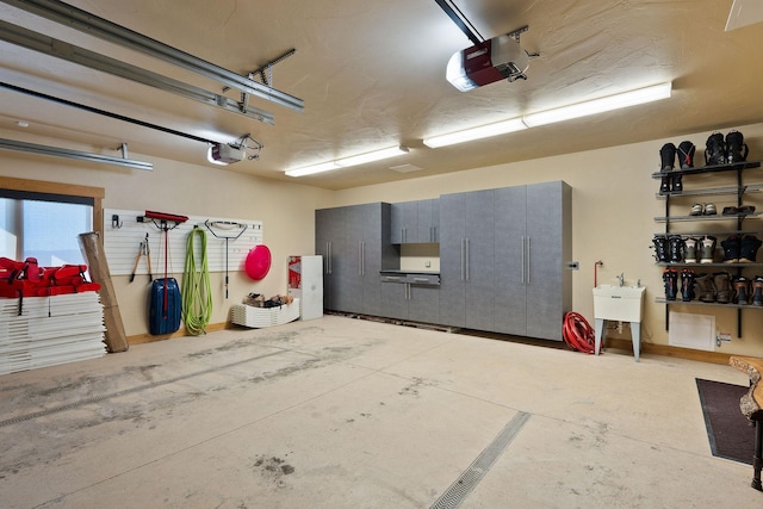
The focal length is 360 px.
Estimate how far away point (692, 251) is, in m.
4.066
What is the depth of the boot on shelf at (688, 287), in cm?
406.6
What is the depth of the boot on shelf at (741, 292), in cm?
379.1
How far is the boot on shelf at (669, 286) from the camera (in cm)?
417.2
